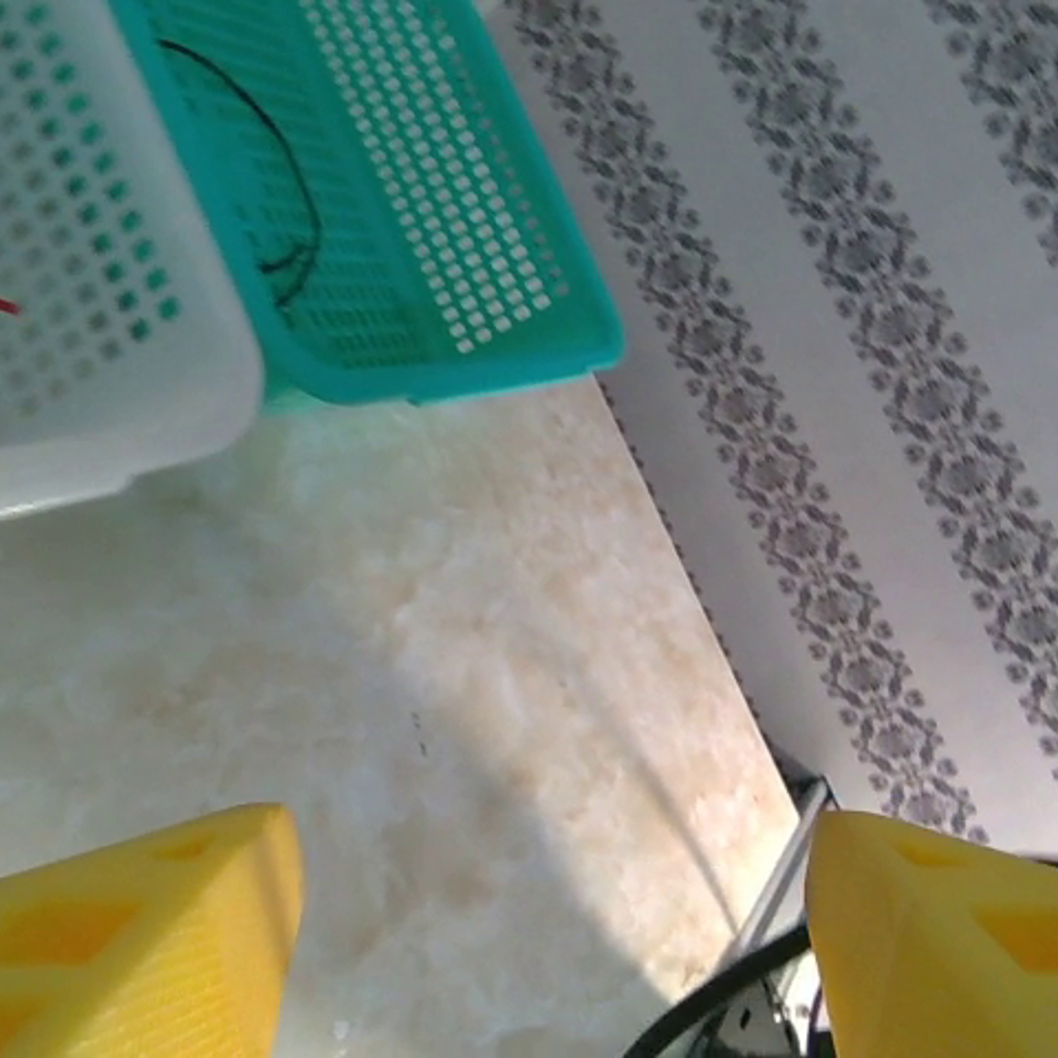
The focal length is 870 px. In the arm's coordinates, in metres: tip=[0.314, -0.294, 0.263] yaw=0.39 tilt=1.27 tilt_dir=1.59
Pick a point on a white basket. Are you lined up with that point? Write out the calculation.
White basket: pixel (20, 175)
Spot straight below the gripper: left of the picture
Error right in the picture ≈ -0.070 m (as if seen from straight overhead; perspective puts the point's pixel right of the landing spot)
Error up in the picture ≈ 0.237 m
Picture right, in the arm's axes = (cos(yaw), sin(yaw)) = (cos(0.39), sin(0.39)) = (0.925, 0.380)
Picture up, in the arm's axes = (-sin(yaw), cos(yaw)) = (-0.380, 0.925)
Move = error right × picture right + error up × picture up = -0.070 × (0.925, 0.380) + 0.237 × (-0.380, 0.925) = (-0.155, 0.193) m
Target = tip + move = (0.314, -0.294) + (-0.155, 0.193) = (0.159, -0.101) m
Distance to move = √((-0.155)² + 0.193²) = 0.248 m
Lined up (within 0.02 m)? 0.248 ≥ 0.02, so no
